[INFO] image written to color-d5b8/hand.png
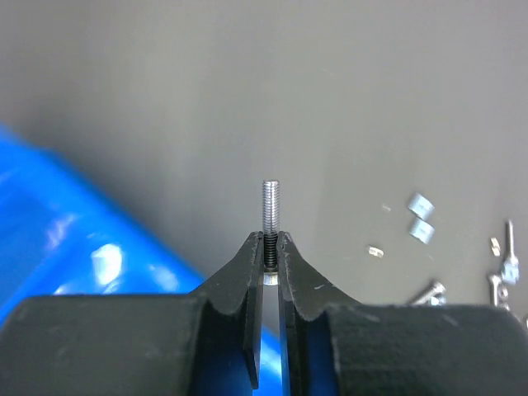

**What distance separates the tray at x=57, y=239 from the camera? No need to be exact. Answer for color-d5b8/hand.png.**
282 mm.

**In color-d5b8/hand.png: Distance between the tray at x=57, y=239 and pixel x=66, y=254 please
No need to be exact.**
15 mm.

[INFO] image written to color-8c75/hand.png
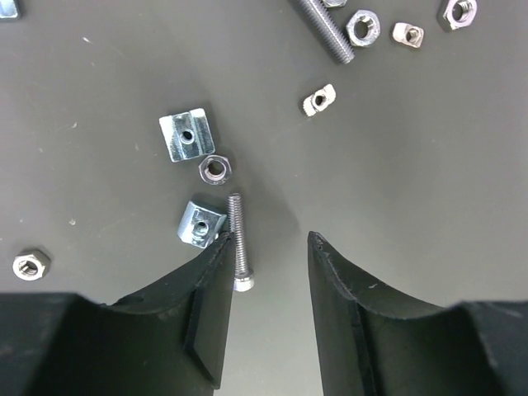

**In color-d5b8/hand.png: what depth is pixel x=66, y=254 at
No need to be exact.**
281 mm.

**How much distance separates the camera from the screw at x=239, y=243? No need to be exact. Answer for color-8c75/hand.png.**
159 mm.

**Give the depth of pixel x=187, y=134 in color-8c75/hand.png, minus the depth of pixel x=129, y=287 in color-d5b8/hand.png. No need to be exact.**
-149 mm.

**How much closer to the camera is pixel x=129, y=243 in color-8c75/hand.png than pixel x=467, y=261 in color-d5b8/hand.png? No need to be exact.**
214 mm.

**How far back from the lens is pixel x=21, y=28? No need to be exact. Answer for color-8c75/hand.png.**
123 mm.

